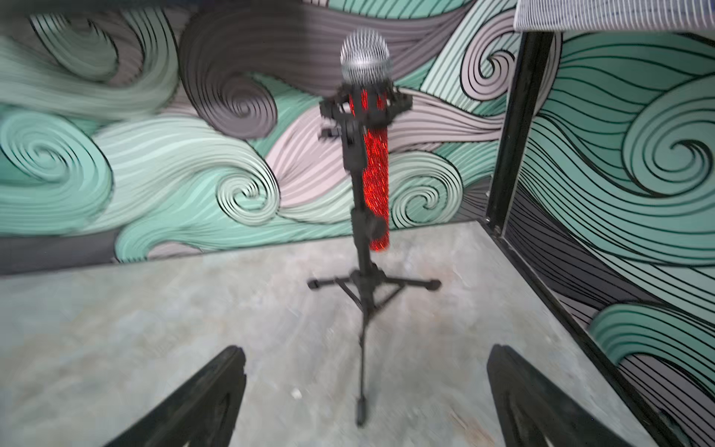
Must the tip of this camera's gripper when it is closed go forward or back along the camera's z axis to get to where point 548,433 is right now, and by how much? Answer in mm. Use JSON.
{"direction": "back", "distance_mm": 25}

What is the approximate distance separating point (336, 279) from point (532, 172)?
33.4 cm

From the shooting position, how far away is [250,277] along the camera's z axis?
0.406 meters

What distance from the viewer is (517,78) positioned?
15.08 inches

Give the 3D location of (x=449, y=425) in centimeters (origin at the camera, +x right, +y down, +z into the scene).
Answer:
(7.9, 17.8, 23.2)

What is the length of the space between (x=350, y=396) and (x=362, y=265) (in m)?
0.132

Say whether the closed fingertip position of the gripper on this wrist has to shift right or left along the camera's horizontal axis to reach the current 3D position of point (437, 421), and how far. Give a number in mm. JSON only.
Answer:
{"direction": "right", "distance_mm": 68}

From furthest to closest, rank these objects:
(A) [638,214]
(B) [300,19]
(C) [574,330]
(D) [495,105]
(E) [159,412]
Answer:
1. (D) [495,105]
2. (B) [300,19]
3. (C) [574,330]
4. (A) [638,214]
5. (E) [159,412]

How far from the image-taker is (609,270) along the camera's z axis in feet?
0.940

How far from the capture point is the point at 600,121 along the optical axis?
0.914ft

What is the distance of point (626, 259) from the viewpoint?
26.8 centimetres

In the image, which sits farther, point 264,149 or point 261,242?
point 261,242

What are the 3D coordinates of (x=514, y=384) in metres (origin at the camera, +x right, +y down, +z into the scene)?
(0.050, 0.051, 0.083)

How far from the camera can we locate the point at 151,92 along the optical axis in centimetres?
39.3

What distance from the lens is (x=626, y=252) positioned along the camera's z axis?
26.8 cm

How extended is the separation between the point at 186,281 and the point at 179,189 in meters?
0.169

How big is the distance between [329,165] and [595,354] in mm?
448

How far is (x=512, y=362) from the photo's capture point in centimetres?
8.5

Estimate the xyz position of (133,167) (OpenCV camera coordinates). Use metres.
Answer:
(-0.408, -0.087, 0.442)

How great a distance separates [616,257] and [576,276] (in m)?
0.057

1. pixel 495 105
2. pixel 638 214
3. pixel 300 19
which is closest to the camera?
pixel 638 214

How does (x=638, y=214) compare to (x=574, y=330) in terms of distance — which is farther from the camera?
(x=574, y=330)

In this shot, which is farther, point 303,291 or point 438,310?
point 303,291

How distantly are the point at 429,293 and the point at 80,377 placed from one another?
1.423 ft

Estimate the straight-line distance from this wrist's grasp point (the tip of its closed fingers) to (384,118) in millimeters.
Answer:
217

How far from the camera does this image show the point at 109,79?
380mm

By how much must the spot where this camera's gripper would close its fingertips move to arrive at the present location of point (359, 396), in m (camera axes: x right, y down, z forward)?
(-0.005, 0.116, 0.159)
